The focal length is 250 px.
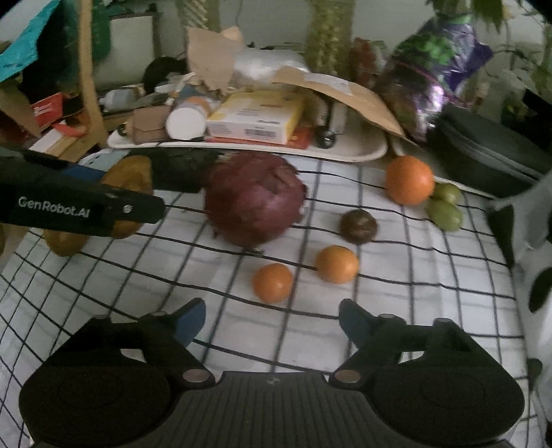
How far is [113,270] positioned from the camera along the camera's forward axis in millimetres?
205

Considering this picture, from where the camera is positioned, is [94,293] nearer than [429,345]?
No

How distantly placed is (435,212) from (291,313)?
175 mm

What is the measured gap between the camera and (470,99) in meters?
0.291

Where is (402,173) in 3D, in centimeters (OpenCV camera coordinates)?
(12.4, -6.4, 22.0)

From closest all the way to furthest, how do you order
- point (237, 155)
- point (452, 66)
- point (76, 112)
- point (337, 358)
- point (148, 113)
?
point (337, 358) → point (237, 155) → point (452, 66) → point (148, 113) → point (76, 112)

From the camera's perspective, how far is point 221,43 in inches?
12.46

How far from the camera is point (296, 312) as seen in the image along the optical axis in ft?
0.586

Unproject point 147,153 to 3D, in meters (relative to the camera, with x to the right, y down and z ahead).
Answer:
(-0.168, -0.117, 0.306)

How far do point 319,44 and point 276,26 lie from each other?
0.564m

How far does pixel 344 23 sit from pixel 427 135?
8.29 inches

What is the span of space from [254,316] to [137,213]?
0.344 feet

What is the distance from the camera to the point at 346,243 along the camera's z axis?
215 millimetres

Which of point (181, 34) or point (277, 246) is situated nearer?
point (277, 246)

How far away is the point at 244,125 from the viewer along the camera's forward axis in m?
0.301

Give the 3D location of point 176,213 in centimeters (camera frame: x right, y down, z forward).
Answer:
(-9.6, -2.7, 24.7)

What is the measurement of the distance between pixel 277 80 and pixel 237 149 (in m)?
0.103

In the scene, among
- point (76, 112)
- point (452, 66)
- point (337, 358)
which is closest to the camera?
point (337, 358)

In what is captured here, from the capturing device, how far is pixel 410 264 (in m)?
0.196

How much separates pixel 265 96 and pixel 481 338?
38.6cm

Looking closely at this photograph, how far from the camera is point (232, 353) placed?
0.161 metres

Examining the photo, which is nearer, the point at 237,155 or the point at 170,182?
the point at 237,155

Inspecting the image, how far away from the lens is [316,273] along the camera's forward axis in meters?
0.198
